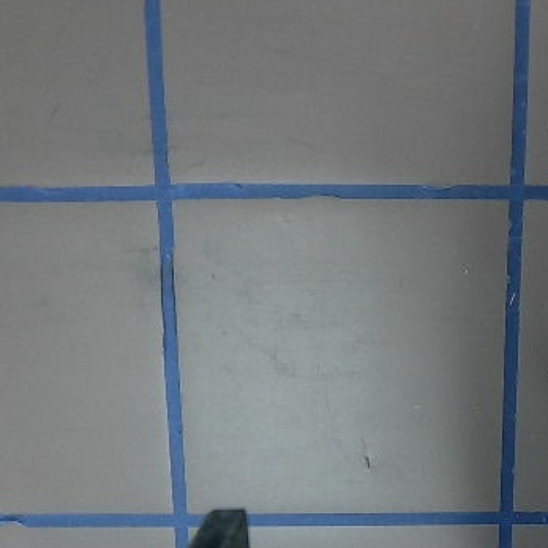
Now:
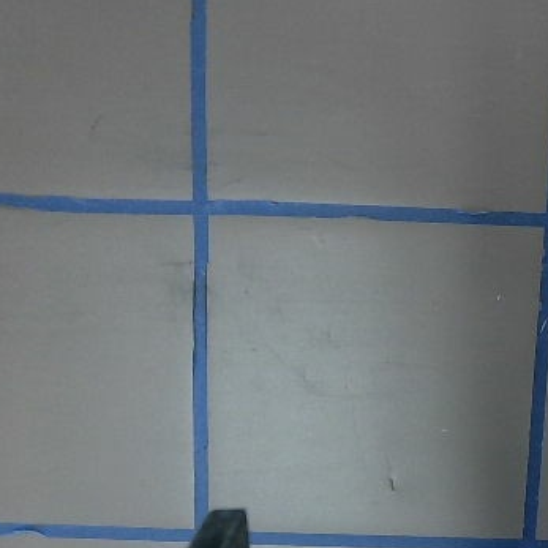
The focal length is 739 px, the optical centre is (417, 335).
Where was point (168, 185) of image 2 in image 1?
[130, 171]
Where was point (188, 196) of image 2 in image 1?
[151, 181]
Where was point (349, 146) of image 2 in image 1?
[310, 125]
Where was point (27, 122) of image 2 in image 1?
out of view
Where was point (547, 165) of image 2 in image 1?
[509, 136]
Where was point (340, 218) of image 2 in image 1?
[304, 198]
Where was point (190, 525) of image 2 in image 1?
[168, 509]
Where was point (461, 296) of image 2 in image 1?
[429, 272]
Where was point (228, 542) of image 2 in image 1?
on the gripper
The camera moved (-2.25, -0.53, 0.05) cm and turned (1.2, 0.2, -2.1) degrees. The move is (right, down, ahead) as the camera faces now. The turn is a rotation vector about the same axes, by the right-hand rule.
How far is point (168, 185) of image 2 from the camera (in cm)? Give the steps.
Match in image 1: (130, 171)
Lens distortion: small
Corrected for the turn = (130, 171) rotated by (-1.2, -0.2, 2.1) degrees = (134, 177)
Shift in x = 134 - 168 = -34 px
Pixels from centre = 134 - 417 = -283 px
Depth = (focal length * move right - pixels from centre * move ahead) / shift = (739 * (-2.25) - (-283) * 0.05) / (-34) = (-1662.75 - (-14.15)) / (-34) = -1648.6 / (-34) = 48.5 cm
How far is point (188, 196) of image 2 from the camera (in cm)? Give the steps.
Match in image 1: (151, 181)
Lens distortion: small
Corrected for the turn = (151, 181) rotated by (-1.2, -0.2, 2.1) degrees = (155, 187)
Shift in x = 155 - 188 = -33 px
Pixels from centre = 155 - 417 = -262 px
Depth = (focal length * move right - pixels from centre * move ahead) / shift = (739 * (-2.25) - (-262) * 0.05) / (-33) = (-1662.75 - (-13.1)) / (-33) = -1649.65 / (-33) = 50.0 cm
